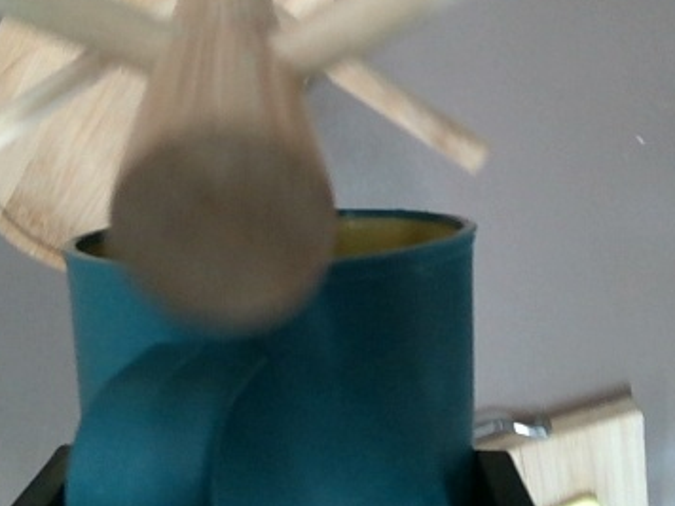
please estimate depth for the cup located at (287, 385)
Measure in millimetres. Leave out the unit. Answer: 112
What's the camera's distance to the spot at (275, 406)? Measure in millimetres. Leave out the unit. Answer: 113
I need to know if the spot at (165, 63) is closer than 200 mm to the camera. Answer: Yes.
Which one is farther, camera-wise: the spot at (192, 436) or the spot at (207, 230)? Answer: spot at (192, 436)
which one closer to camera, the spot at (289, 194) or the spot at (624, 434)? Answer: spot at (289, 194)
i need the depth for the spot at (651, 503)
Measure in millimetres. Leave out the unit. Answer: 551
